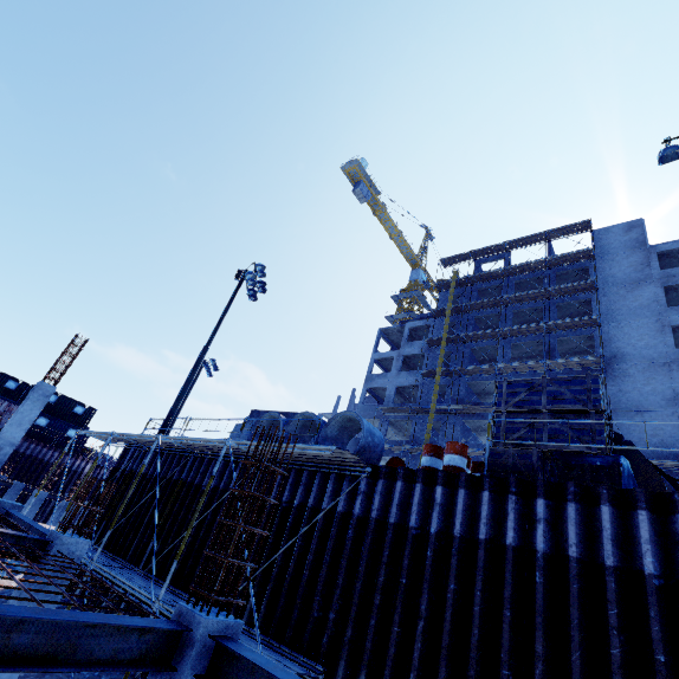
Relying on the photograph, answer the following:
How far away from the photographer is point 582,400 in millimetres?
8130

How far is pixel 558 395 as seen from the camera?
8516 millimetres

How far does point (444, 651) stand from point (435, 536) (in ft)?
5.95

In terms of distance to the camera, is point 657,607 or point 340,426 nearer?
point 657,607

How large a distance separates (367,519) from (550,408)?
4.96 metres

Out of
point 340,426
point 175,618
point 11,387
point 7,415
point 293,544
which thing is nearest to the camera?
point 175,618

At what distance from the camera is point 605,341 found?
31.0m

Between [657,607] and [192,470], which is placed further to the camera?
[192,470]

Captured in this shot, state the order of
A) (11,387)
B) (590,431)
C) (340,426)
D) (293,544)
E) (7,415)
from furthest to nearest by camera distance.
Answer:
(11,387)
(7,415)
(340,426)
(293,544)
(590,431)

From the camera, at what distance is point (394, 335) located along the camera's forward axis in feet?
161

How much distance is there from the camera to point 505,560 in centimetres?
662

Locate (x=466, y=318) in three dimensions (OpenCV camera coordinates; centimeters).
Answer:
(1409, -221, 4114)

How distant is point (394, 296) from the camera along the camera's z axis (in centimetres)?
6625

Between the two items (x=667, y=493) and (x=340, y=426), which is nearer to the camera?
(x=667, y=493)

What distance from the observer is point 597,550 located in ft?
19.7

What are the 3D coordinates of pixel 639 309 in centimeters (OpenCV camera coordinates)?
(2510, -247, 3077)

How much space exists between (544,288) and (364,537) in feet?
112

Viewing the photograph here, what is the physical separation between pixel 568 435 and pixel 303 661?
7.29 m

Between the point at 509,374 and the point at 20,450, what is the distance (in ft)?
142

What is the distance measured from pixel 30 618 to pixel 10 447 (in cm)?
1511

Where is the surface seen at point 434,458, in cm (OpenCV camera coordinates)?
(246, 306, 956)

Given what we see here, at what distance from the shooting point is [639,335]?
97.3 feet

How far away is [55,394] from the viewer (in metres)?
40.5
